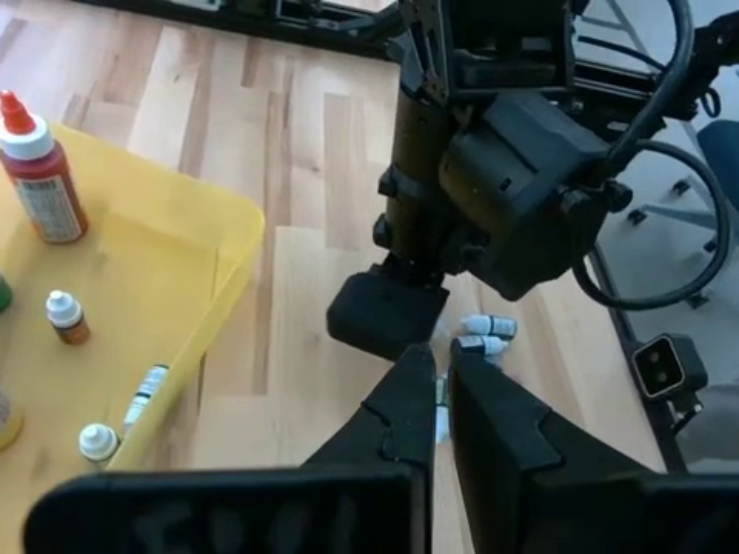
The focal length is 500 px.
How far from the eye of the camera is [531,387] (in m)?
0.404

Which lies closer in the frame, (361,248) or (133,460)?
(133,460)

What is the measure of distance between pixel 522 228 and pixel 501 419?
152 millimetres

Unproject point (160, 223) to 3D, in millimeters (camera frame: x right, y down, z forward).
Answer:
(-159, -41, 392)

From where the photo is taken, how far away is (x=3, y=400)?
29.1 centimetres

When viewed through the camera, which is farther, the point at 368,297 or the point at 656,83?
the point at 656,83

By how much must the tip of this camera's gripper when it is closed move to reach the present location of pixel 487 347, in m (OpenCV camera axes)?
(0.078, 0.037, 0.289)

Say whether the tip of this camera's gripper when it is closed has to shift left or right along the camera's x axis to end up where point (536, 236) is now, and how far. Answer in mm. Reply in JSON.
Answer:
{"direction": "right", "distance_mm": 57}

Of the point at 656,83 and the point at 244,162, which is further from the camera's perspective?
the point at 656,83

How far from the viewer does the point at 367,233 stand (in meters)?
0.458

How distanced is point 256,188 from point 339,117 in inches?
5.53

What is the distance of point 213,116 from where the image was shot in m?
0.498

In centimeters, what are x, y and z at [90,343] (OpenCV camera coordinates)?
(-18.9, 4.6, 34.9)

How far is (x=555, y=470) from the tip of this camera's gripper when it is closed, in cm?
5.2

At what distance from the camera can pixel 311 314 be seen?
1.308 feet

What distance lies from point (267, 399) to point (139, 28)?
436 millimetres

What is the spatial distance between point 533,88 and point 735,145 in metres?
1.785

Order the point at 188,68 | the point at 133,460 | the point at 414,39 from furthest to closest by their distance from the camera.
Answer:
the point at 188,68, the point at 133,460, the point at 414,39

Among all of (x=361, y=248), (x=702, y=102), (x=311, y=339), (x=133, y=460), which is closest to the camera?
(x=133, y=460)

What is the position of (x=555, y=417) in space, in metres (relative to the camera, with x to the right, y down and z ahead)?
(0.027, 0.021, 0.071)

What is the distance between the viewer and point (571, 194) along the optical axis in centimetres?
20.7

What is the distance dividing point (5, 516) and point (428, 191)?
297 mm

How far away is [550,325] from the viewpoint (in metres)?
0.445

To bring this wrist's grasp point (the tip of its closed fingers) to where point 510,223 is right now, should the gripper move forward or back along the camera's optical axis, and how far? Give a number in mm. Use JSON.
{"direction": "forward", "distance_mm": 102}

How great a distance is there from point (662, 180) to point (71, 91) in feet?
7.429

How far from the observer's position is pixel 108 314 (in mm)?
364

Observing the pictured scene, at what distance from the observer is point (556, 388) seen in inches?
16.10
